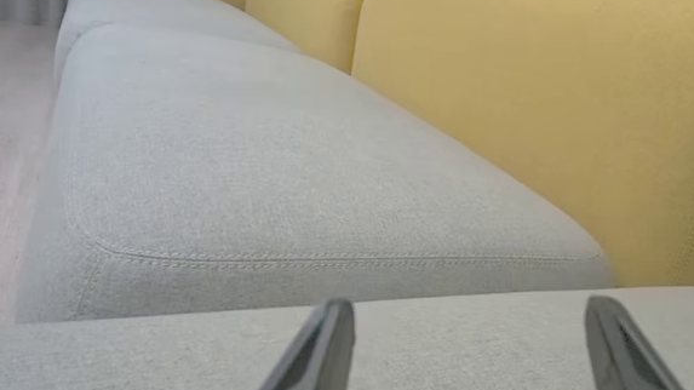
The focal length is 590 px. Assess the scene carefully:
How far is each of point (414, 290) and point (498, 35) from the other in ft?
1.97

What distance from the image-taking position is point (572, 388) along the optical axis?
270mm

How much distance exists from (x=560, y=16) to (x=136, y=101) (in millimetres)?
564

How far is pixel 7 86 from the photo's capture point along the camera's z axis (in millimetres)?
2044

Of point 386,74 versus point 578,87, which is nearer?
point 578,87

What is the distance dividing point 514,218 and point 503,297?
22.9 cm

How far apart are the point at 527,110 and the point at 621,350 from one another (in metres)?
0.84

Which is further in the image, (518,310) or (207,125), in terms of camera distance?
(207,125)

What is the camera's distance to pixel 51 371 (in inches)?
9.84

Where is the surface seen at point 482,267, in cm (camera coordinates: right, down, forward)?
(12.7, 6.7, 54.5)

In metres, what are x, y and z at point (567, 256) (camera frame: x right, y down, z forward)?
(0.231, 0.063, 0.595)

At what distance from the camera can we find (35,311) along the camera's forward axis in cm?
47.2

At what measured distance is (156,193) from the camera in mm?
514

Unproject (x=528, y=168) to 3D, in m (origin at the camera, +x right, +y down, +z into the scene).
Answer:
(0.266, -0.040, 0.852)

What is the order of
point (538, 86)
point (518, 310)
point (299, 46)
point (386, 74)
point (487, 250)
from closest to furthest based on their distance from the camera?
point (518, 310) < point (487, 250) < point (538, 86) < point (386, 74) < point (299, 46)

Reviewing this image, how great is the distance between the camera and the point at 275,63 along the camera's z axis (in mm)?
1165

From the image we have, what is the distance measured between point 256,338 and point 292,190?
0.877 ft

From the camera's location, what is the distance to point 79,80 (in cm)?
92.5

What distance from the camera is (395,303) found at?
0.36m

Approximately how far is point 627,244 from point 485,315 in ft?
1.32

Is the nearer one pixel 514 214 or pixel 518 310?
pixel 518 310

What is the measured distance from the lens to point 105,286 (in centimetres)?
44.6

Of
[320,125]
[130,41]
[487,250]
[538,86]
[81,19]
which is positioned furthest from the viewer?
[81,19]
